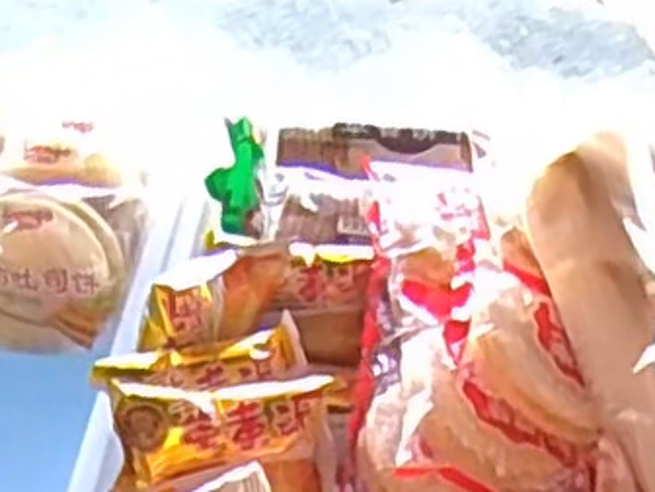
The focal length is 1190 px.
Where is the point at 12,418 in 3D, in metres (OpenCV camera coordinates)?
(-0.173, 0.095, 0.645)

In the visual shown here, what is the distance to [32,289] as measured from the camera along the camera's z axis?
630mm

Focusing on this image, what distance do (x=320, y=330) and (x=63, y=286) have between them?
0.142 meters

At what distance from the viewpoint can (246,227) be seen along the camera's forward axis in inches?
24.76

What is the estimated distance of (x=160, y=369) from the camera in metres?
0.527

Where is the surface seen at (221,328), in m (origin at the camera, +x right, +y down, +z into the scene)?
(-0.049, 0.038, 0.548)

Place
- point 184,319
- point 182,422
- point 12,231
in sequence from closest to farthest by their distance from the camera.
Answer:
1. point 182,422
2. point 184,319
3. point 12,231

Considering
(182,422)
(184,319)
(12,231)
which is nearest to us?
(182,422)

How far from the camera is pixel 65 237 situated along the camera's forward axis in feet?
2.034

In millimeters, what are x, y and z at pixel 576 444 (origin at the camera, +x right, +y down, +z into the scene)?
(99, 79, 490)

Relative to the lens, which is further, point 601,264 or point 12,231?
point 12,231

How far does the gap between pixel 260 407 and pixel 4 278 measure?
0.689ft

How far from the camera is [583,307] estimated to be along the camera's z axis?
496mm

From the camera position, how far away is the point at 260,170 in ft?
2.075

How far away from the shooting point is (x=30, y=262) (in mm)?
625

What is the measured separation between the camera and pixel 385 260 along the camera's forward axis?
22.66 inches

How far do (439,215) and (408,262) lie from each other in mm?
31

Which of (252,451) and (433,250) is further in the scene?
(433,250)

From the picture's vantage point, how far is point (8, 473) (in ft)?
2.090

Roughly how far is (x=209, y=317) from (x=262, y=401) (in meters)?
0.067

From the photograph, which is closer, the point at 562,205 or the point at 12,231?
the point at 562,205

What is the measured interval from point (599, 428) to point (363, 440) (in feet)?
0.309

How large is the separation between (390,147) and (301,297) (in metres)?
0.117
